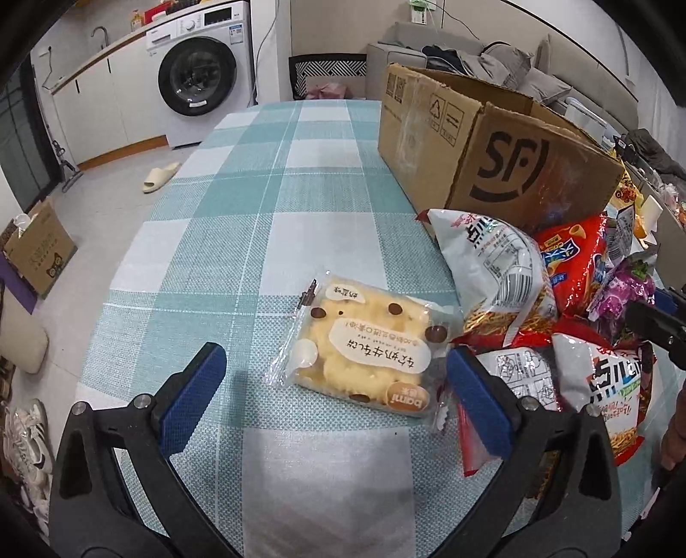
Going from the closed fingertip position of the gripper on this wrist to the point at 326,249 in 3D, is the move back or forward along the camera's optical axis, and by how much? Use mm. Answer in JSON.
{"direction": "forward", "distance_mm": 46}

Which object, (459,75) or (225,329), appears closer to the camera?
(225,329)

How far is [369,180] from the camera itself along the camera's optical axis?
0.234m

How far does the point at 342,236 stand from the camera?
18.5 cm

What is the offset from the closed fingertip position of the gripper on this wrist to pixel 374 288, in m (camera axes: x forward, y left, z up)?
(0.007, -0.021, 0.025)

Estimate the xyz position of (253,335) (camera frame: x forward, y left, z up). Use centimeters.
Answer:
(13.5, 4.4, -3.5)

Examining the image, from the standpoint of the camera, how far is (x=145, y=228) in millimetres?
191

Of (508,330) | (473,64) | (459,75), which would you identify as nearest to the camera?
(508,330)

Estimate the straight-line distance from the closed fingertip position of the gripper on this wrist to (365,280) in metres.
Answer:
0.046

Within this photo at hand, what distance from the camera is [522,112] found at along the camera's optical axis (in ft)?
0.723

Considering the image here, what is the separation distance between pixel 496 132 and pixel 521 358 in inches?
4.57

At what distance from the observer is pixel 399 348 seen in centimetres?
11.5

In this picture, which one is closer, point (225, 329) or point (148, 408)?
point (148, 408)

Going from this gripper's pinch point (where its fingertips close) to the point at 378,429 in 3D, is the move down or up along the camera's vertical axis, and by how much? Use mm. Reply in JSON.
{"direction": "down", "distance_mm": 39}

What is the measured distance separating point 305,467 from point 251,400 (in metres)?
0.041

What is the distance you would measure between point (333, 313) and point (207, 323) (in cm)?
7.4

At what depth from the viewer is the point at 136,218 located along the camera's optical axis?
0.918 metres

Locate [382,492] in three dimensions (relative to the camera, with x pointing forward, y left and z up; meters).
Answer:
(0.085, -0.021, -0.098)

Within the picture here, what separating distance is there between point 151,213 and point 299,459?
9.42 inches

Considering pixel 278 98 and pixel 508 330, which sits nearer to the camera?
pixel 508 330

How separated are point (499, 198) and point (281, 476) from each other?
19.8 cm

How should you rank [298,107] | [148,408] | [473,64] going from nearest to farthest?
1. [148,408]
2. [298,107]
3. [473,64]

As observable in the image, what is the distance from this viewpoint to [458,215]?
13.5 centimetres

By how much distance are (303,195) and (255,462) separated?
0.195 metres

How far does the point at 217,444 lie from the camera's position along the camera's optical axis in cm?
9.6

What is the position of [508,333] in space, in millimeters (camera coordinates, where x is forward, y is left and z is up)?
(112, -89, -32)

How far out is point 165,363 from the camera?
0.119m
